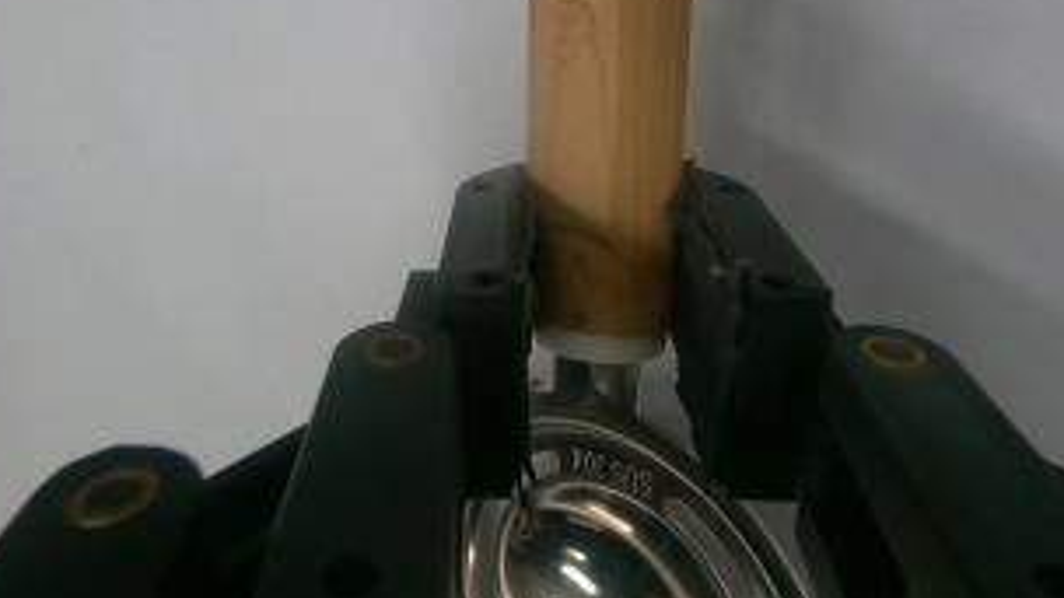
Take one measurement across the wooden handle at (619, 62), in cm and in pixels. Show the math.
Real span ≈ 1.8 cm
Opposite edges: (534, 59), (684, 65)
Span in the image = sqrt((684 - 534)^2 + (65 - 59)^2) = 150 px
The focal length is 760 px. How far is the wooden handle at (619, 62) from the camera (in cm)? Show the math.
Distance = focal length * real span / span in the image = 760 * 1.8 / 150 = 9.1 cm
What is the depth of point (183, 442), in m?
0.163
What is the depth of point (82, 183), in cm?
18.0
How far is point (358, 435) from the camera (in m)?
0.060
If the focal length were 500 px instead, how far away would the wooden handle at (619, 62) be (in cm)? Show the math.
Distance = focal length * real span / span in the image = 500 * 1.8 / 150 = 6.0 cm
